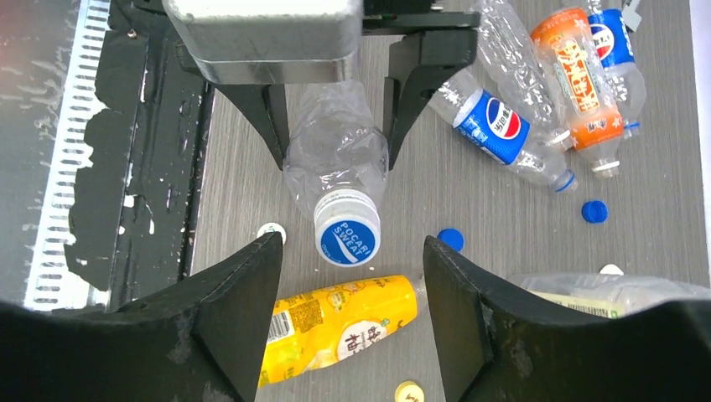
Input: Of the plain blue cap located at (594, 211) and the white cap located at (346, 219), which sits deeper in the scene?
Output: It would be the plain blue cap.
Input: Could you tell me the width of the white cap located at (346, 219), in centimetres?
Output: Roughly 2.9 cm.
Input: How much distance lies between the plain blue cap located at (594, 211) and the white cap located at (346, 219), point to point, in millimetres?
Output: Somewhere around 451 mm.
